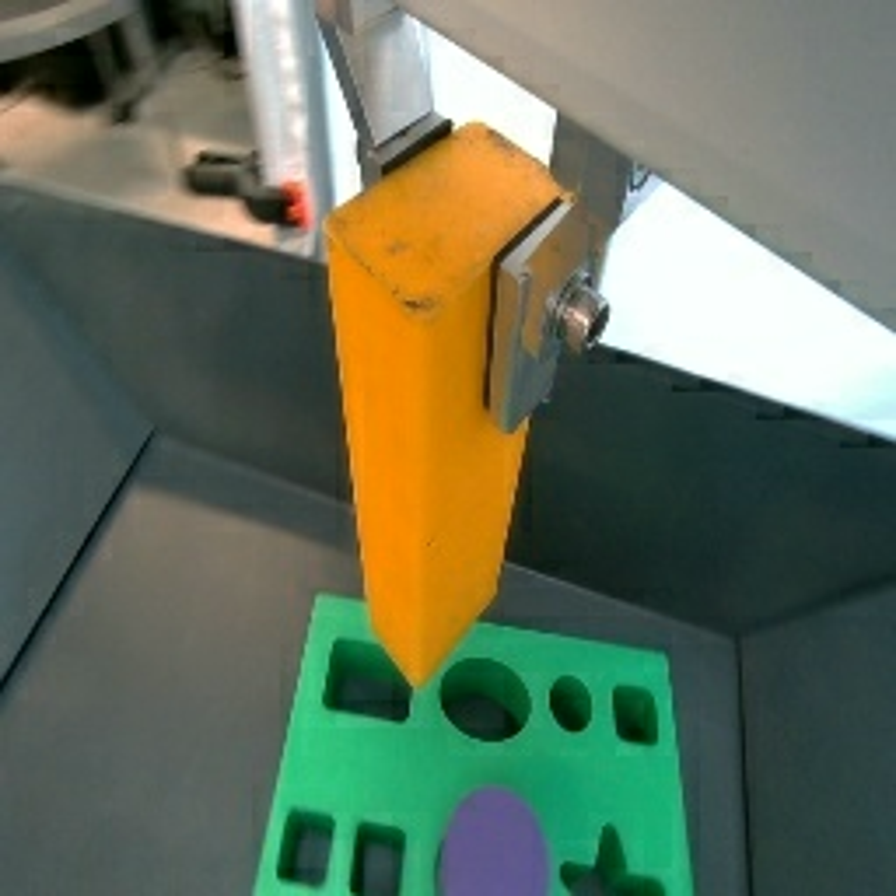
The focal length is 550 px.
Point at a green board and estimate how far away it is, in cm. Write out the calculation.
Location: (376, 771)
Edge pixels: (288, 745), (673, 745)
Apparent size = 673 - 288 = 385 px
Actual size ≈ 22.7 cm
Distance = focal length · actual size / apparent size = 550 · 22.7 / 385 = 32.4 cm
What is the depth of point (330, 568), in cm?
42.3
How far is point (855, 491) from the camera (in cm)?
33.5
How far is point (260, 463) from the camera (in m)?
0.456
